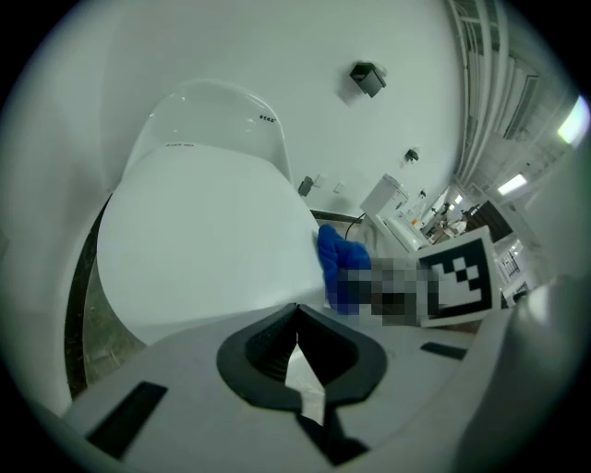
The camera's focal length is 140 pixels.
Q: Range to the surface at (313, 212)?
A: 1.249 m or so.
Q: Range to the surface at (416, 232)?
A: 1.095 m or so.
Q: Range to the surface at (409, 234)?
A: 0.870 m or so.
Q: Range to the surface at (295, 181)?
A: 0.912 m or so.
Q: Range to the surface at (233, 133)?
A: 0.317 m or so.
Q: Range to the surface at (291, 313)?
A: 0.094 m or so.
